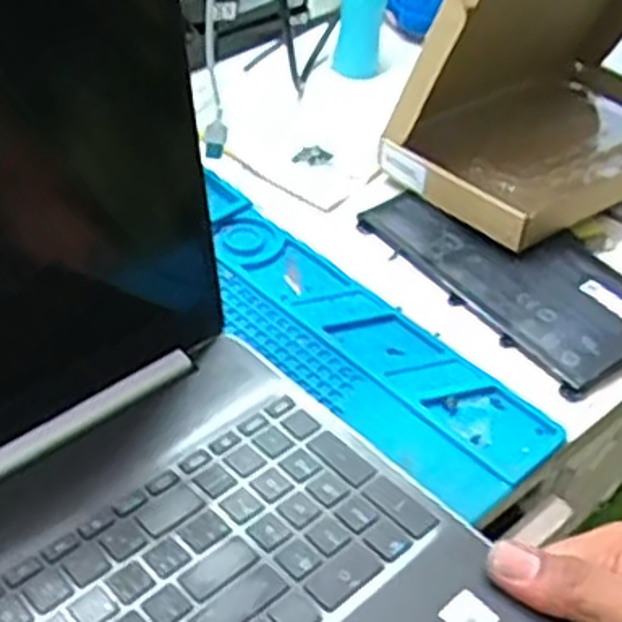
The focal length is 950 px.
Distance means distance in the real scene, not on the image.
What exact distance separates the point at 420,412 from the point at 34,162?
34.7 cm

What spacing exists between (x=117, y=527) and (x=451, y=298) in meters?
0.249

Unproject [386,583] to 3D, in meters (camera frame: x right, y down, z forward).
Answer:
(0.031, 0.114, 0.395)

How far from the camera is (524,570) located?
39.1cm

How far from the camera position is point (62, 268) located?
618 millimetres

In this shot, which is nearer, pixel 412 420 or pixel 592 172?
pixel 412 420

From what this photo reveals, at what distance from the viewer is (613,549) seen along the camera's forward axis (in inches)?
15.81

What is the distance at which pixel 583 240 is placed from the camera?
60.7cm

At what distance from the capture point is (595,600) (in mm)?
378

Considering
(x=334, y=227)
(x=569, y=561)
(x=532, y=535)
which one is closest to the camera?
(x=569, y=561)

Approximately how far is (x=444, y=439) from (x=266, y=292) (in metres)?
0.138

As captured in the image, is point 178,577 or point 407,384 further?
point 407,384

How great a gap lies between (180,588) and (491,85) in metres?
0.457

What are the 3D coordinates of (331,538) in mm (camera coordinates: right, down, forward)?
(9, 99, 411)

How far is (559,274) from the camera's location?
1.842 feet

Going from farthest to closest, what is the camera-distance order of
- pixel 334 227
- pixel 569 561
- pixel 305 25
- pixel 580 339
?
pixel 305 25 > pixel 334 227 > pixel 580 339 > pixel 569 561

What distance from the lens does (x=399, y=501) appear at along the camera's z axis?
429mm

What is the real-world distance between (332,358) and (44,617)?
0.207 metres

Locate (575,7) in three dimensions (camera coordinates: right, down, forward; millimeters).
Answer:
(199, -229, 721)

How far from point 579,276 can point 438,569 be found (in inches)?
9.10

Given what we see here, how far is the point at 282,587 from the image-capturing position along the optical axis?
1.281 ft

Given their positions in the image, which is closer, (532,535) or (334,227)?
(532,535)

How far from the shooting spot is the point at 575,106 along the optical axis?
74.4 cm
